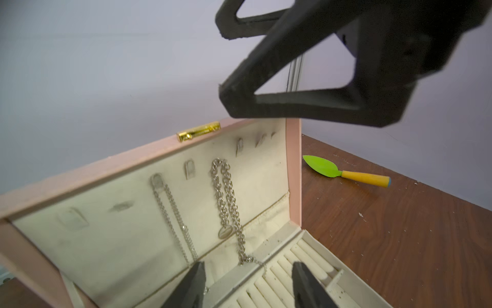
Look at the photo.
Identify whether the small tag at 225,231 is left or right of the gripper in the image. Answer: left
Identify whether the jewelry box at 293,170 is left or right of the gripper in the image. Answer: right
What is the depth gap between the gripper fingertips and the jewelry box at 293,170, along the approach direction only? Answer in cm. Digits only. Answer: 14.2
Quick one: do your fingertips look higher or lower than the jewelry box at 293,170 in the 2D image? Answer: lower
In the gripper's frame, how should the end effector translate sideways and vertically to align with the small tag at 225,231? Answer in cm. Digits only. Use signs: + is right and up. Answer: (-2.4, -6.5)
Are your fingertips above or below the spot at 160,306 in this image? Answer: above
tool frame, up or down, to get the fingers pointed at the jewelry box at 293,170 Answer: down
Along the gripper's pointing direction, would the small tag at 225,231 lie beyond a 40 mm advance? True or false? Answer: true
